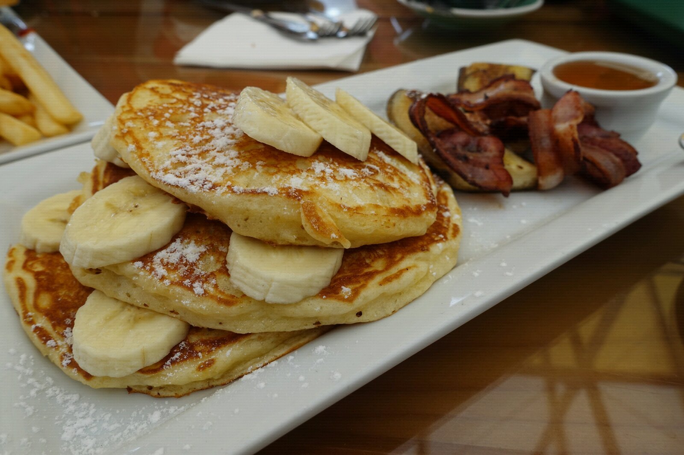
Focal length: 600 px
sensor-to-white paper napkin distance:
44.7cm.
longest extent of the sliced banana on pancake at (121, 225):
4.5cm.
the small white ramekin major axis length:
6.2cm.
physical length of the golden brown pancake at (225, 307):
12.6cm.
